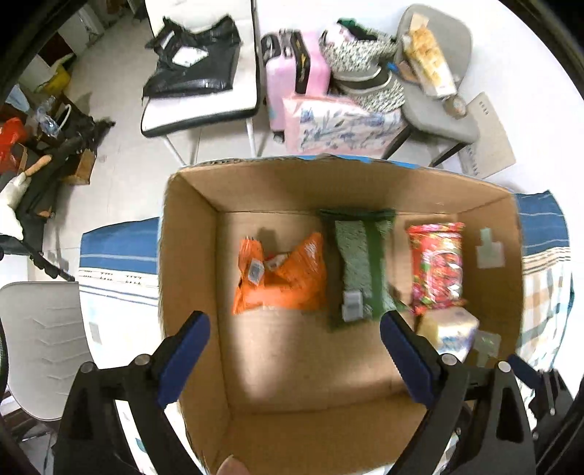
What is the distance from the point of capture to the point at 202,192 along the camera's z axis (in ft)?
0.562

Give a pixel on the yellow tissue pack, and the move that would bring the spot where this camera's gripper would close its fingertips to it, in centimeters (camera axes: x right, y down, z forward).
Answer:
(451, 329), offset (15.4, 4.5, 3.9)

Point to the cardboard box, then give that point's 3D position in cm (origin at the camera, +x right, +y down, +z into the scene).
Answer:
(190,256), at (-8.3, 0.6, 16.6)

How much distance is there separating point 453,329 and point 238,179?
0.237 m

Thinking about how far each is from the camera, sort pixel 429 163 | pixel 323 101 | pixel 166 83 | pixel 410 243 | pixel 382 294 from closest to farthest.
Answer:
pixel 382 294 → pixel 410 243 → pixel 166 83 → pixel 323 101 → pixel 429 163

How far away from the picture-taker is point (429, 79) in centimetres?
55.9

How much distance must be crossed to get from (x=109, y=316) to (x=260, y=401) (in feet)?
0.732

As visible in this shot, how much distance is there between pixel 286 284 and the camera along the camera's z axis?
18.3cm

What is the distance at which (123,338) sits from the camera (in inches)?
8.21

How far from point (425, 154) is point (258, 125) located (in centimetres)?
93.8

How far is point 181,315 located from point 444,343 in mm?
238

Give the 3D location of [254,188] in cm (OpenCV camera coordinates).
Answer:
(-3.2, -4.8, 17.5)

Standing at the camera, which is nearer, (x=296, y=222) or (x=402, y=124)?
(x=296, y=222)

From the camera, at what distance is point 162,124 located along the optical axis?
1.855ft

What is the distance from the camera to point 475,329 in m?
0.171

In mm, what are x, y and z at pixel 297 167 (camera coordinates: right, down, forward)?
(2, -54, 142)

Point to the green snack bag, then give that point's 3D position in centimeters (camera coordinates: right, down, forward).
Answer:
(361, 274), at (6.2, 2.4, 19.8)

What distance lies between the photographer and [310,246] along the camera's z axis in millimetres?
202

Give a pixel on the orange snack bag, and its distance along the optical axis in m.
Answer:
[283, 280], 0.185 m

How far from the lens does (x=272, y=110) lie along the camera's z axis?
0.769m

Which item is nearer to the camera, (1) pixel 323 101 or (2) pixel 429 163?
(1) pixel 323 101

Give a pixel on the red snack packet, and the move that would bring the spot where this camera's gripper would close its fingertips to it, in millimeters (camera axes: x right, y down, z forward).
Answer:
[436,267], offset (161, -14, 85)
